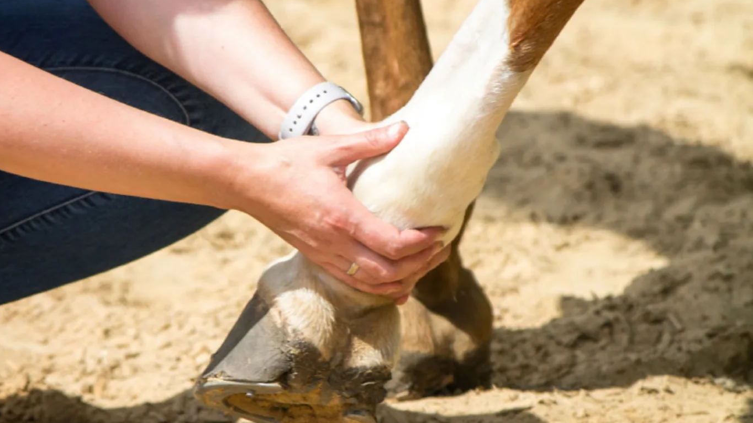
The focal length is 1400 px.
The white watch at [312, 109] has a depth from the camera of 107.6 centimetres.
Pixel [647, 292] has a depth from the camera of 152.1 centimetres.
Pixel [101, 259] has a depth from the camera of 125.2 centimetres.
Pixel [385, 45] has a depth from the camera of 132.3 centimetres.
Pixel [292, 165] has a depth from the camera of 99.3 centimetres.
